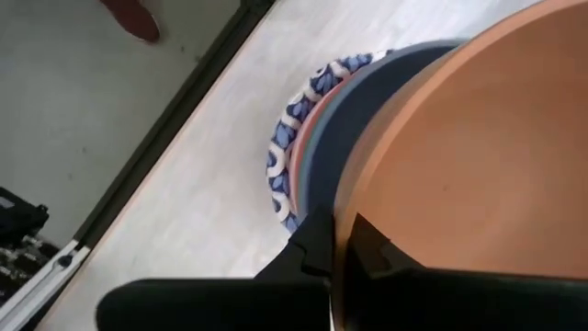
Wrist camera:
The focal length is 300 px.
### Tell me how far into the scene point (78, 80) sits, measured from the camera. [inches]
Roughly 39.3in from the viewpoint.

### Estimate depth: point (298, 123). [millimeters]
Looks like 241mm.

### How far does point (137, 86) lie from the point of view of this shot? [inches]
Roughly 40.3in.

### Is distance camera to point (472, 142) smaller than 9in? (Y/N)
Y.

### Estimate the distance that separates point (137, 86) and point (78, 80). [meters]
About 0.191m, straight-line.

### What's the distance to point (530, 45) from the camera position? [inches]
I'd say 4.0in.

